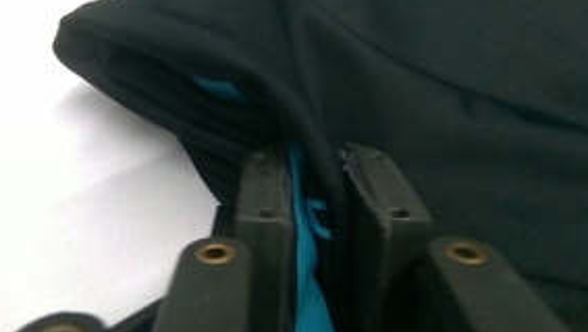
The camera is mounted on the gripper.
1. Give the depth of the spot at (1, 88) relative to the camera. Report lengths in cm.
10.9 centimetres
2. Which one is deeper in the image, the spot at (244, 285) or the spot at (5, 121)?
the spot at (5, 121)
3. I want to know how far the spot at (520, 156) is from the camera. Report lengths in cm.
11.5 centimetres
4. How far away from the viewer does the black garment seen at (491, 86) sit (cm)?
12.5 centimetres
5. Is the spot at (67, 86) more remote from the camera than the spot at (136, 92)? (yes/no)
yes
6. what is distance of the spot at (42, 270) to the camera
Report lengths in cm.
9.6 centimetres
